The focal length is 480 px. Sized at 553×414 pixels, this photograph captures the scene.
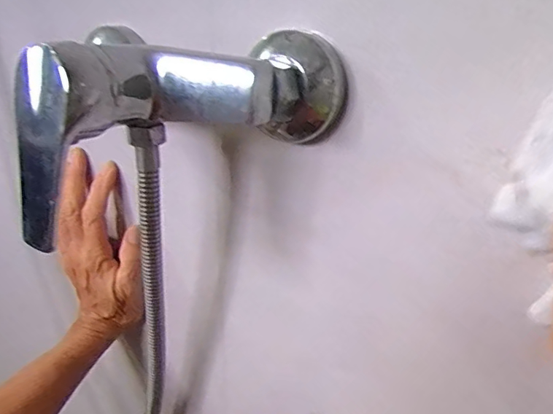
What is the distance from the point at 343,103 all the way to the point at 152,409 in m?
0.311

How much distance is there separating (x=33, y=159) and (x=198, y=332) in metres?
0.216

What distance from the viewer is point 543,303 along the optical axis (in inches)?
9.45

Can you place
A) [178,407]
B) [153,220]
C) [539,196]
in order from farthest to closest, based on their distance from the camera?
[178,407], [153,220], [539,196]

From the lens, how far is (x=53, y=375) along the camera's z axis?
38.5 centimetres

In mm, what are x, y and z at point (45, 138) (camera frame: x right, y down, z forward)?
(-112, -33, 232)

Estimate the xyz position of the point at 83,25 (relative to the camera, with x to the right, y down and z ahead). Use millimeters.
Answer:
(-123, -116, 305)

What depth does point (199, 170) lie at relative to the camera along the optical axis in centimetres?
37.4

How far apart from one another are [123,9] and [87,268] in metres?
0.207

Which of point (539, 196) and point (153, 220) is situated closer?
point (539, 196)

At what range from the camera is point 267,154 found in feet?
1.011

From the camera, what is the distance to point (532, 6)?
1.793m

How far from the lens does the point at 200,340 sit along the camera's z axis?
0.402m

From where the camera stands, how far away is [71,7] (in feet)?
0.848

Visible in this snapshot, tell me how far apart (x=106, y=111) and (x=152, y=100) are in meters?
0.026

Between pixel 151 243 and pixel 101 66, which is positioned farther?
pixel 151 243

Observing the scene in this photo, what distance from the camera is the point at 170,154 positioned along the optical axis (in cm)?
37.4

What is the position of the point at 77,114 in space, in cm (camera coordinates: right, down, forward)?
(-9.7, -4.6, 23.4)

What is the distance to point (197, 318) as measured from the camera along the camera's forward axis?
39.9 cm

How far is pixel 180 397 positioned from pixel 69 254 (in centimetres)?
16.3

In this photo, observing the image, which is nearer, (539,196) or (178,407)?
(539,196)

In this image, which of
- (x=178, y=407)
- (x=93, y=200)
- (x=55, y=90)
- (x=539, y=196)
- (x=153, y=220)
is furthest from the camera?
(x=178, y=407)

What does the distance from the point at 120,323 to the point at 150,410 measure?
8.1 centimetres
